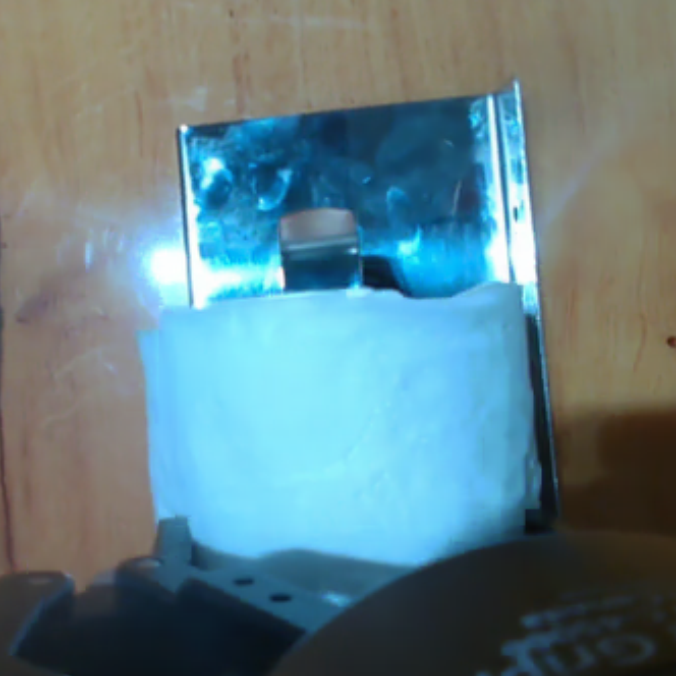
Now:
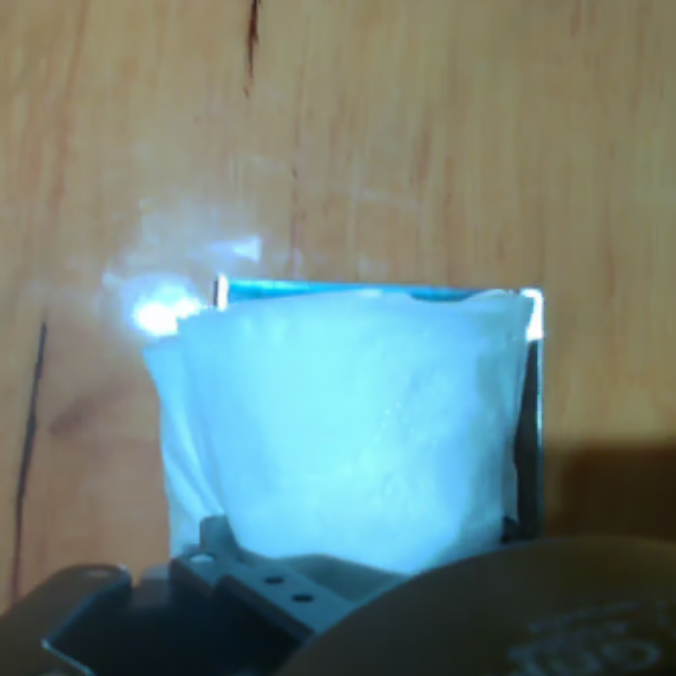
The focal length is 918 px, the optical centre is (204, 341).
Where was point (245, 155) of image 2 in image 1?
[177, 3]
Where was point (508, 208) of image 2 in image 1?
[455, 11]
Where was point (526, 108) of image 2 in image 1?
out of view
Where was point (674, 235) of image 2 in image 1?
[633, 9]
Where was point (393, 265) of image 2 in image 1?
[345, 90]
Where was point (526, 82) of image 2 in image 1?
out of view
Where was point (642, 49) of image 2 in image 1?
out of view
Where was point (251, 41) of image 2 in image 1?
out of view
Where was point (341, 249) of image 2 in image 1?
[289, 83]
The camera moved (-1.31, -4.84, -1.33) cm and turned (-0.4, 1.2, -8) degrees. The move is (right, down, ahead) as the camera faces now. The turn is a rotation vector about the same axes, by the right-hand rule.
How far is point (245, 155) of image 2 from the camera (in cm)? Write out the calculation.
Same point in image 1: (177, 3)
Lens distortion: small
Without the rotation = (177, 3) rotated by (0.4, -1.2, 8) degrees = (206, -6)
Parallax in y = -6 - 155 = -161 px
Pixels from centre = -6 - 341 = -347 px
Depth = (focal length * move down - pixels from centre * move ahead) / parallax = (918 * (-4.84) - (-347) * (-1.33)) / (-161) = (-4443.12 - 461.51) / (-161) = -4904.63 / (-161) = 30.5 cm
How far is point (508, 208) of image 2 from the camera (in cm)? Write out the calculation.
Same point in image 1: (455, 11)
Lens distortion: small
Without the rotation = (455, 11) rotated by (0.4, -1.2, 8) degrees = (479, 42)
Parallax in y = 42 - 208 = -166 px
Pixels from centre = 42 - 341 = -299 px
Depth = (focal length * move down - pixels from centre * move ahead) / parallax = (918 * (-4.84) - (-299) * (-1.33)) / (-166) = (-4443.12 - 397.67) / (-166) = -4840.79 / (-166) = 29.2 cm
